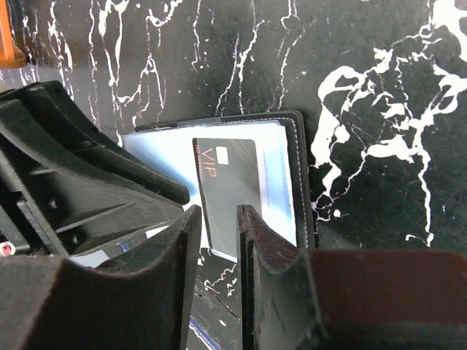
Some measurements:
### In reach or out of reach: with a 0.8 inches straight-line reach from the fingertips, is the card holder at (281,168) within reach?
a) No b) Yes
a

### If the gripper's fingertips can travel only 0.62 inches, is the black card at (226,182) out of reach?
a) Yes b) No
a

